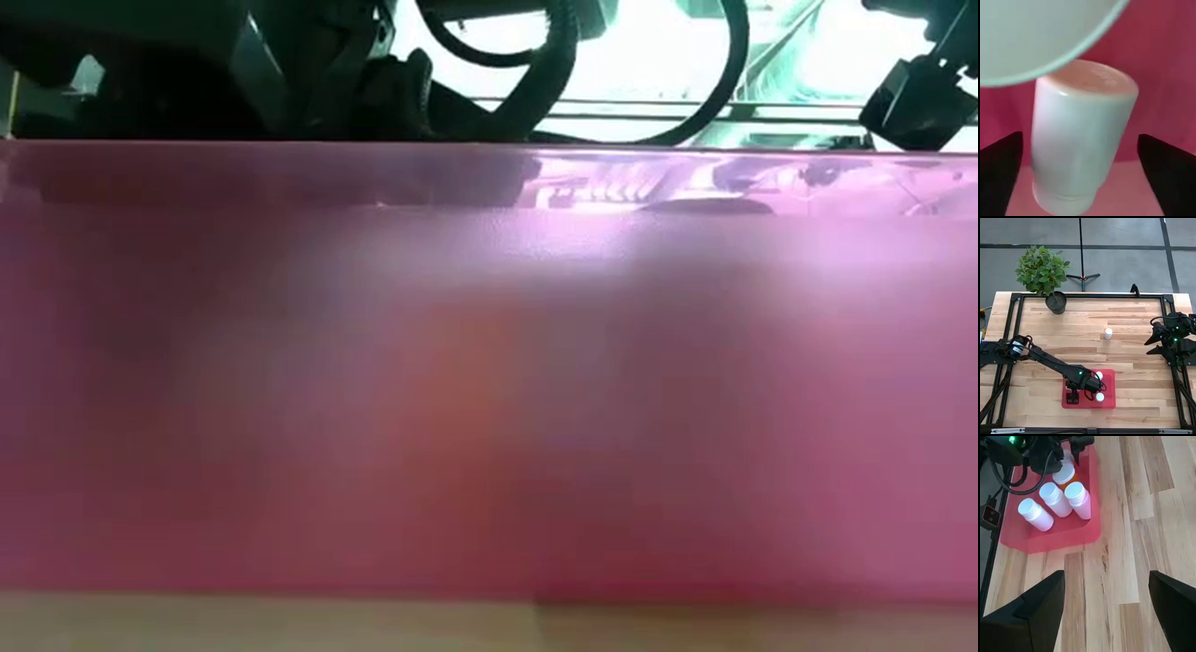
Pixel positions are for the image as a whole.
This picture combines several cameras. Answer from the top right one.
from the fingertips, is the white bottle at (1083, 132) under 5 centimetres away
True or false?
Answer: true
